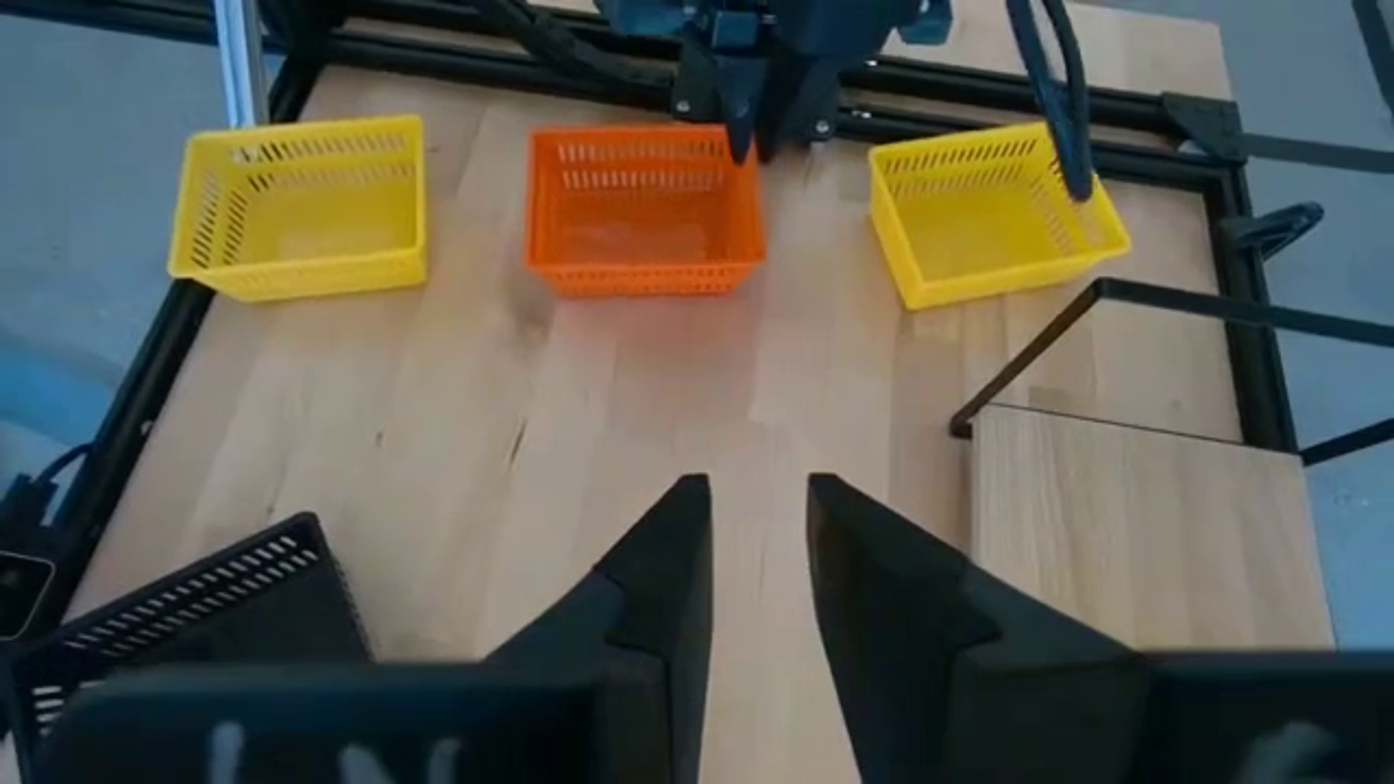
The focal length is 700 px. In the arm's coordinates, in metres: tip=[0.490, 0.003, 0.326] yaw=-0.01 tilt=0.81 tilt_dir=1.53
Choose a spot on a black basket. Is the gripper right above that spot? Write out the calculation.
Black basket: pixel (253, 606)
Where the gripper would land: (697, 668)
Offset right in the picture ≈ -0.261 m
Offset up in the picture ≈ 0.031 m
Picture right, in the arm's axes = (cos(yaw), sin(yaw)) = (cos(-0.01), sin(-0.01)) = (1.000, -0.010)
Picture up, in the arm's axes = (-sin(yaw), cos(yaw)) = (0.010, 1.000)
Move = offset right × picture right + offset up × picture up = -0.261 × (1.000, -0.010) + 0.031 × (0.010, 1.000) = (-0.261, 0.034) m
Goal = tip + move = (0.490, 0.003) + (-0.261, 0.034) = (0.229, 0.037) m
Length of the move = √((-0.261)² + 0.034²) = 0.263 m
Lined up (within 0.02 m)? 0.263 ≥ 0.02, so no
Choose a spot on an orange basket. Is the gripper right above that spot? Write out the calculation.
Orange basket: pixel (645, 227)
Where the gripper would land: (697, 668)
Offset right in the picture ≈ -0.040 m
Offset up in the picture ≈ 0.308 m
Picture right, in the arm's axes = (cos(yaw), sin(yaw)) = (cos(-0.01), sin(-0.01)) = (1.000, -0.010)
Picture up, in the arm's axes = (-sin(yaw), cos(yaw)) = (0.010, 1.000)
Move = offset right × picture right + offset up × picture up = -0.040 × (1.000, -0.010) + 0.308 × (0.010, 1.000) = (-0.037, 0.308) m
Goal = tip + move = (0.490, 0.003) + (-0.037, 0.308) = (0.453, 0.311) m
Length of the move = √((-0.037)² + 0.308²) = 0.310 m
Lined up (within 0.02 m)? 0.310 ≥ 0.02, so no
